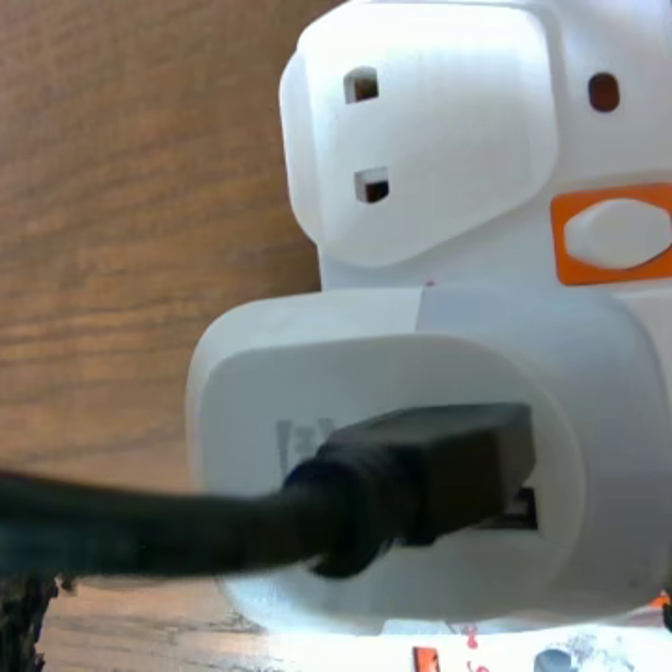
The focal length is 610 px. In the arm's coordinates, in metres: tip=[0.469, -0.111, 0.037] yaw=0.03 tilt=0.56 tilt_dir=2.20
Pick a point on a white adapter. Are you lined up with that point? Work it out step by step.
White adapter: at (491, 176)
Going straight down, the gripper lands at: (321, 555)
Offset right in the picture ≈ 0.025 m
Offset up in the picture ≈ 0.062 m
Picture right, in the arm's axes = (cos(yaw), sin(yaw)) = (cos(0.03), sin(0.03)) = (1.000, 0.030)
Picture up, in the arm's axes = (-sin(yaw), cos(yaw)) = (-0.030, 1.000)
Move = offset right × picture right + offset up × picture up = 0.025 × (1.000, 0.030) + 0.062 × (-0.030, 1.000) = (0.023, 0.063) m
New position = tip + move = (0.469, -0.111) + (0.023, 0.063) = (0.492, -0.048) m
Distance to move = √(0.023² + 0.063²) = 0.067 m
Lined up (within 0.02 m)? 0.067 ≥ 0.02, so no
